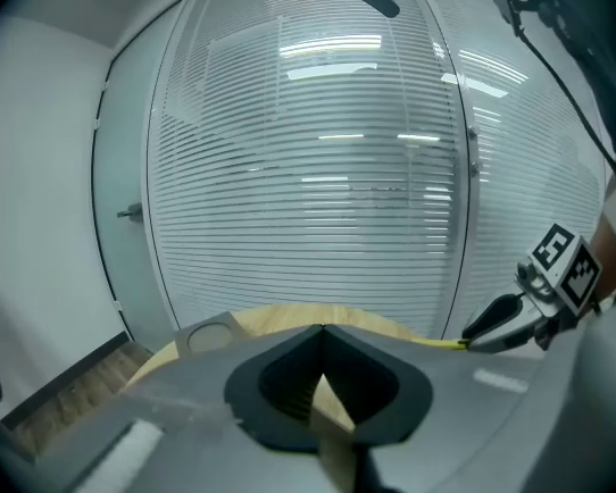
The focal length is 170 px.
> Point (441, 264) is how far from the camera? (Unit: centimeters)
41.4 centimeters.
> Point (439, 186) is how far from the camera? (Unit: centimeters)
36.8 centimeters.
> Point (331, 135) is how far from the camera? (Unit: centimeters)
39.0 centimeters.
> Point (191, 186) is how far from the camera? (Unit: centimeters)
49.5 centimeters.
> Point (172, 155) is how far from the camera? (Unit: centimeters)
48.0 centimeters.
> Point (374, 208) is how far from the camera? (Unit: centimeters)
41.5 centimeters.
